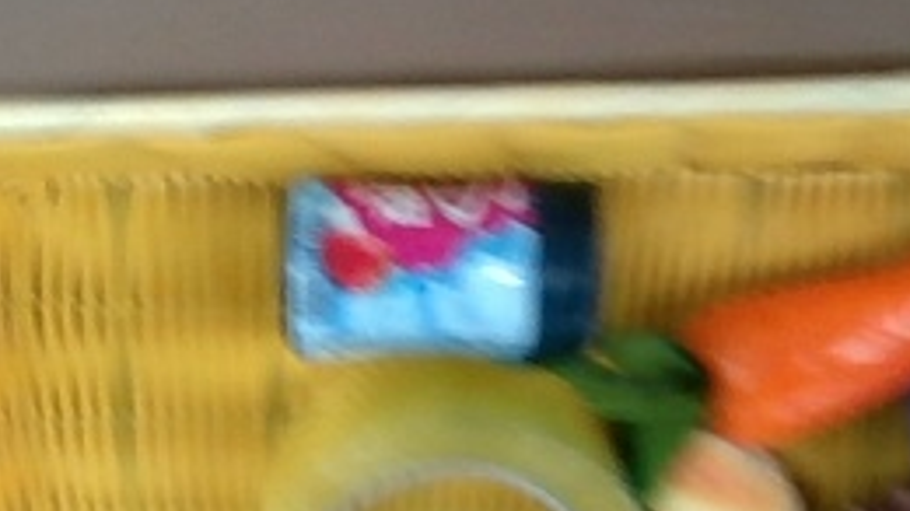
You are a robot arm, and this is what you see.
From where this photo was taken, how far away is the small can (centimeters)?
Approx. 33.6cm
The small can width (centimeters)?
Approx. 4.2cm
How long is the small can, as best you can tell (centimeters)?
Approx. 7.7cm
Tell me how far it is between the tape at (414, 453) and the basket at (64, 383). I need it in centimeters.
Approx. 11.4cm
Along the viewing direction, how far away is the tape at (414, 453) (centimeters)?
Approx. 35.1cm
Please report the distance between the lens and the basket. I need it in centimeters.
Approx. 39.6cm
